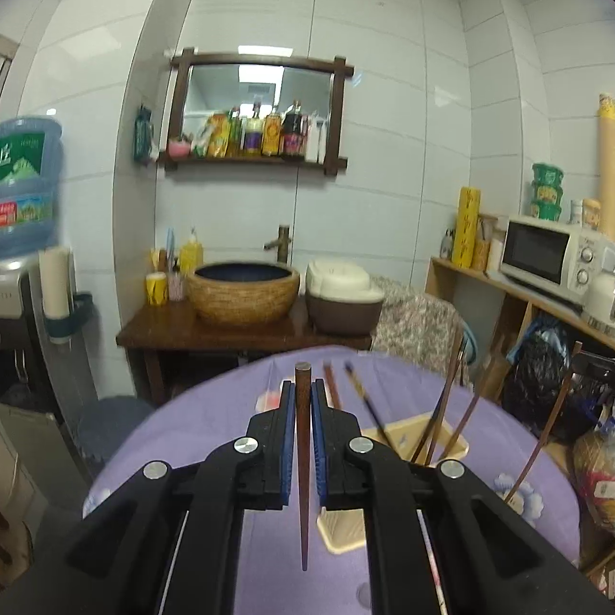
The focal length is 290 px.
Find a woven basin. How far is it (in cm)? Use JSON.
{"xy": [226, 293], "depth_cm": 81.3}
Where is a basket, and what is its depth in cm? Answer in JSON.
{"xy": [341, 529], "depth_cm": 24.9}
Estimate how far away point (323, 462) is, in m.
0.077
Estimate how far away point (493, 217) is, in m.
1.055
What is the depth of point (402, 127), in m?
1.111
